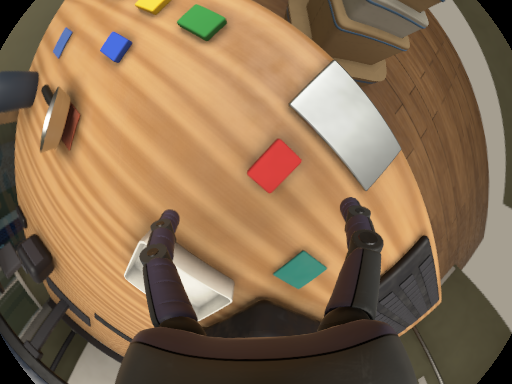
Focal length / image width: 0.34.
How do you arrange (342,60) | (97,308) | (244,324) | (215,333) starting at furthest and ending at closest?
(342,60) > (97,308) > (215,333) > (244,324)

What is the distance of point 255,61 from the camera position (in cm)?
14.9

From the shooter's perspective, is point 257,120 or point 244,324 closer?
point 257,120

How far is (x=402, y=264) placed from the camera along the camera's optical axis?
0.226 metres

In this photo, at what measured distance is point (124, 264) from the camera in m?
0.251

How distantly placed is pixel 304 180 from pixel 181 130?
148mm

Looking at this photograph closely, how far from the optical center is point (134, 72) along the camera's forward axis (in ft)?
0.480

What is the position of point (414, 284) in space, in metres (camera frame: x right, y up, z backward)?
(0.352, -0.205, -0.239)

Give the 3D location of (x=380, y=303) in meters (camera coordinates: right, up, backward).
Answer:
(0.259, -0.232, -0.250)

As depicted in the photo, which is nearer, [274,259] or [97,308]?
[274,259]

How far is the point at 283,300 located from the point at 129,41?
45.7cm

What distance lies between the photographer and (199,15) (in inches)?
4.53

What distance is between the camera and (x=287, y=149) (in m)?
0.168

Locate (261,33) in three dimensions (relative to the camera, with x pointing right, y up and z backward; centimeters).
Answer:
(0.6, 17.1, -13.6)

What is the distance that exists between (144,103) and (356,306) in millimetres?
250

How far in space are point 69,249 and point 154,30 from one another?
1.727ft

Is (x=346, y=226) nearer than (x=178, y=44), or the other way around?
(x=346, y=226)

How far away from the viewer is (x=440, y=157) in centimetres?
89.8

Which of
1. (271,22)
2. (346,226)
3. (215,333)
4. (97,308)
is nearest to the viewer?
(346,226)

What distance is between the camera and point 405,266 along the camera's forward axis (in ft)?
0.729

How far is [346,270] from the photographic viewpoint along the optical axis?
6.5 cm

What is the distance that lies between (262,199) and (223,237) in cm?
7.3

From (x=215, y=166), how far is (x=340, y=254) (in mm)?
213
